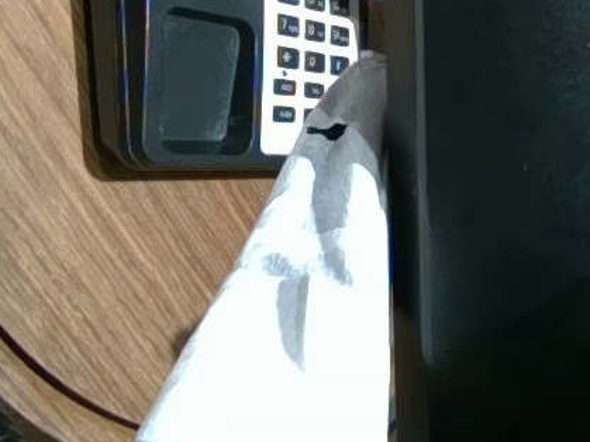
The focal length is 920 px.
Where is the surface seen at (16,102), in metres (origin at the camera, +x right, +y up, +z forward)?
(-0.106, 0.047, 0.378)

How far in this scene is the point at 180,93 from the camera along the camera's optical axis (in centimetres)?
39.1

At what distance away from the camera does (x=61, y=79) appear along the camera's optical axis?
1.282 ft

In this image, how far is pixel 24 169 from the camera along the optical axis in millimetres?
379

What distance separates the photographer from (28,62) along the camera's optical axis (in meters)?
0.382

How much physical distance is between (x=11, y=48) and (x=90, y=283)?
99mm

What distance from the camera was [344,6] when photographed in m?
0.456

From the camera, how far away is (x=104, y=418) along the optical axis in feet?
1.245

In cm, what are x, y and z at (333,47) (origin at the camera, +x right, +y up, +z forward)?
(1.9, 8.6, 45.2)

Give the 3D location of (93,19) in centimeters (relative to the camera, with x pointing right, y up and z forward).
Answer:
(-8.1, 8.3, 38.9)

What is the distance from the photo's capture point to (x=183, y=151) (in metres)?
0.395

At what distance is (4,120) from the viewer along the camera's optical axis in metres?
0.373

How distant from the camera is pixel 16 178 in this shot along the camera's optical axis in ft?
1.233
